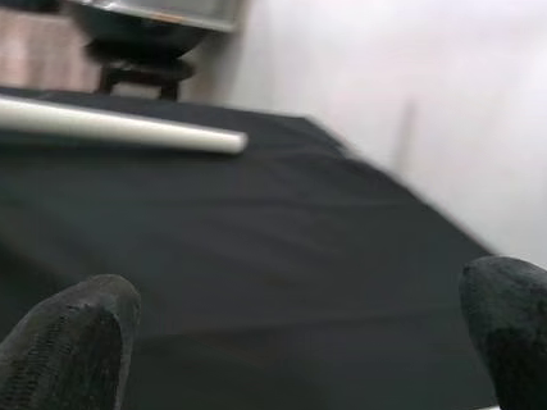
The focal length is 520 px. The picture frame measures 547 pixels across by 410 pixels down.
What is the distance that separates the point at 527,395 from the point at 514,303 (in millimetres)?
13

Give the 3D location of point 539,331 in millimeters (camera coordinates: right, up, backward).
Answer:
(37, -18, -72)

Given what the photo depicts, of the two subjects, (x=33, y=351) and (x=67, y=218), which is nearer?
(x=33, y=351)

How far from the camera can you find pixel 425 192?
76.2 centimetres

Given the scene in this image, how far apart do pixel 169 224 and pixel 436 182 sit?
0.412 meters

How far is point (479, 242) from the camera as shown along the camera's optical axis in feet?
2.201

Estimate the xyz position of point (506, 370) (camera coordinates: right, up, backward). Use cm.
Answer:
(3.6, -2.6, -8.1)

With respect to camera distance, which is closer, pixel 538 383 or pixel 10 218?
pixel 538 383

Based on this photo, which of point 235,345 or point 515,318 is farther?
point 235,345

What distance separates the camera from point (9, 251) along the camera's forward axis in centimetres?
40.4

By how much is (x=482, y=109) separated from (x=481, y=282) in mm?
654

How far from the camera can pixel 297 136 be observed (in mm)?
826

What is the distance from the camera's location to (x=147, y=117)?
74.0 cm

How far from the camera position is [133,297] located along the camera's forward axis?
94 millimetres

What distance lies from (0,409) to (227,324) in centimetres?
34.3

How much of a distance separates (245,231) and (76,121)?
0.231 metres

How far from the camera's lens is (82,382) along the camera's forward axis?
2.76 inches

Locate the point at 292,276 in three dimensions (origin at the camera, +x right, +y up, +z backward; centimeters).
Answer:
(1.8, -6.6, -47.9)

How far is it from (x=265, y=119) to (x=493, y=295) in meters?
0.782

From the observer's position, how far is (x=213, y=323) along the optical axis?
393mm

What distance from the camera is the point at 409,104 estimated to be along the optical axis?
79.0 cm
